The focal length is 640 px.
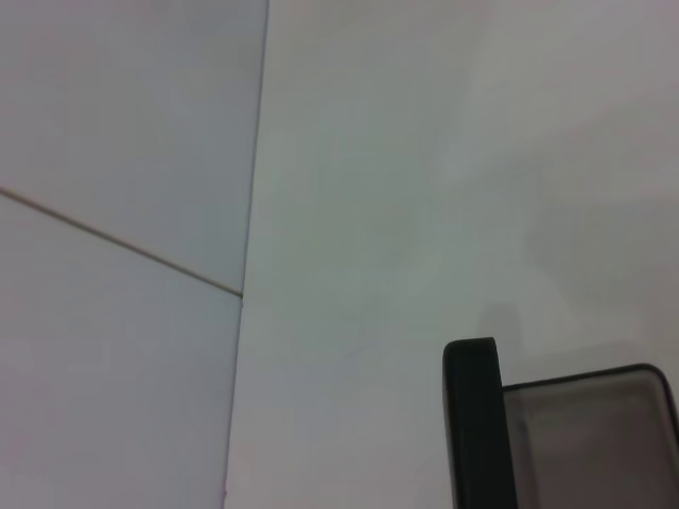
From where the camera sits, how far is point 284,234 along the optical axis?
47.4cm

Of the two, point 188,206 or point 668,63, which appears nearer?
point 668,63

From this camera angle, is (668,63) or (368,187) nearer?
(668,63)

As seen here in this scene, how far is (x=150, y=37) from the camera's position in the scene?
1.513ft

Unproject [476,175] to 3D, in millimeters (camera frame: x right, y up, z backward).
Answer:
(82, 46, -366)

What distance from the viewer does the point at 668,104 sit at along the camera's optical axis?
304mm

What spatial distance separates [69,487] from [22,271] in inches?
4.57

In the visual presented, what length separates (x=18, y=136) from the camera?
0.36 m

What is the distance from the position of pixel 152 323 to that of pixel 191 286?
41 millimetres

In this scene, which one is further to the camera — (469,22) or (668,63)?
(469,22)

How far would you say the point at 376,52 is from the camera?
469 millimetres

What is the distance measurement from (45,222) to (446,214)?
0.745ft

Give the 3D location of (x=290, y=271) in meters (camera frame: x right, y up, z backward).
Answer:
(-0.030, -0.011, -0.456)

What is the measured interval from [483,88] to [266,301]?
0.20 meters

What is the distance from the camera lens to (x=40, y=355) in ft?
1.13

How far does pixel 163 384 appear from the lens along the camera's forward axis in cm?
40.0

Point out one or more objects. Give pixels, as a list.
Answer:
- case [584, 435]

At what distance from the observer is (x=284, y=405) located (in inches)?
16.28
